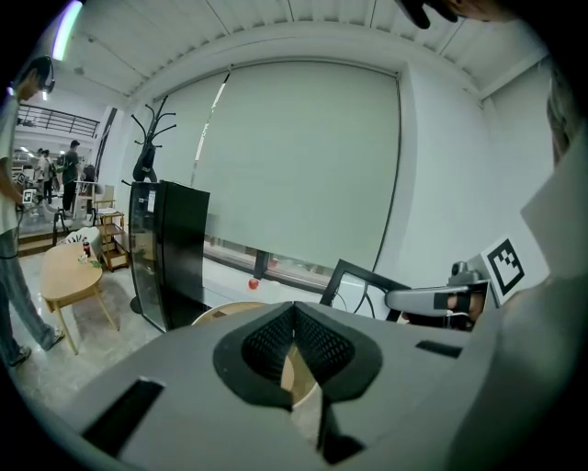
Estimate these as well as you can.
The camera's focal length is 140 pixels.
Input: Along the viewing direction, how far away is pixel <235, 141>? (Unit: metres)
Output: 1.015
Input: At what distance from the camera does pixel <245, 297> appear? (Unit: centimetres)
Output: 93.5
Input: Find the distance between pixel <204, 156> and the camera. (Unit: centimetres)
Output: 107.7
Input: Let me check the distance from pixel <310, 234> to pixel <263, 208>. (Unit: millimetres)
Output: 408
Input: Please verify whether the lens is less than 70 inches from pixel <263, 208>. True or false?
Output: true
